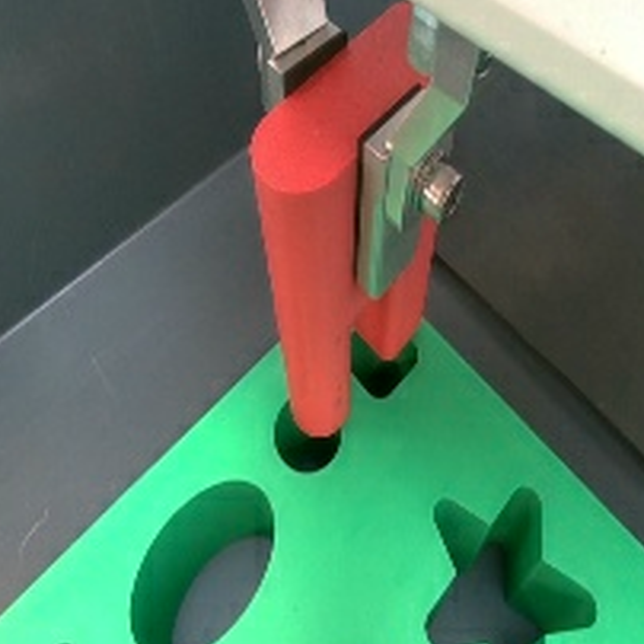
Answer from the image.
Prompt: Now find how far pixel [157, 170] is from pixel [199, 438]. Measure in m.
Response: Approximately 0.166 m.

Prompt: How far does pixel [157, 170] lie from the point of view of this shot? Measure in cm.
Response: Approximately 31.2 cm.

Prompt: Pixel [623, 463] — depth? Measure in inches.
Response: Approximately 9.2 in.

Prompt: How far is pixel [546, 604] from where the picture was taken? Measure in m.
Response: Approximately 0.186 m.

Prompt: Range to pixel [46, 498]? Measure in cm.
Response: Approximately 24.0 cm.

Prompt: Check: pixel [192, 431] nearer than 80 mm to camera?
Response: No.

